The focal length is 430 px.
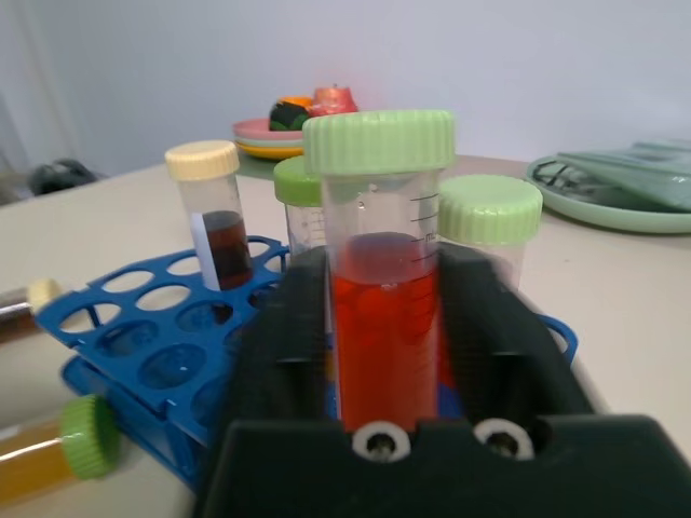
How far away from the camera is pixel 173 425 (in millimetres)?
154

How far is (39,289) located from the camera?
0.880 ft

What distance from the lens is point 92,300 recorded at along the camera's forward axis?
224 millimetres

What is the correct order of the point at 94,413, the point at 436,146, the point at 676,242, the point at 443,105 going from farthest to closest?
the point at 443,105 → the point at 676,242 → the point at 94,413 → the point at 436,146

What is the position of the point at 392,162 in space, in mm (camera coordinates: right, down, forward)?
(10, -18, 80)

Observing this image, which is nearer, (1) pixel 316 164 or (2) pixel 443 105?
(1) pixel 316 164

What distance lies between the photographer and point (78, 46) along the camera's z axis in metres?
1.025

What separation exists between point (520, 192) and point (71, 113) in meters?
1.376

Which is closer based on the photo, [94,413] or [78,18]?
[94,413]

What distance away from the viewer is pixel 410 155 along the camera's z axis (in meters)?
0.080

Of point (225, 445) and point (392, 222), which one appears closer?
point (225, 445)

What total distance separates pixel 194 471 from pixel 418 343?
0.110 m

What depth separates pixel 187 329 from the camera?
20.0cm

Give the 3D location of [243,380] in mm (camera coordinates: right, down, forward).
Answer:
(-17, 22, 76)

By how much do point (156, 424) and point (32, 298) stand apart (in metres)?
0.159

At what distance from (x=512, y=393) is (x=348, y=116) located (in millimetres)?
60

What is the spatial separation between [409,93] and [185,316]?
510 millimetres

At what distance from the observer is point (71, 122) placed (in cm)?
119.9

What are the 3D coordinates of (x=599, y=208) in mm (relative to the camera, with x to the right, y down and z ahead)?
(217, -41, 355)

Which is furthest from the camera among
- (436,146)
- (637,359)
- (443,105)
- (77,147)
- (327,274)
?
(77,147)

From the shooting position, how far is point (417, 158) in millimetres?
81

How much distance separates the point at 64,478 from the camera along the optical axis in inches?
6.59

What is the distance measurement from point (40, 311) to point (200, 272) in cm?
8.0
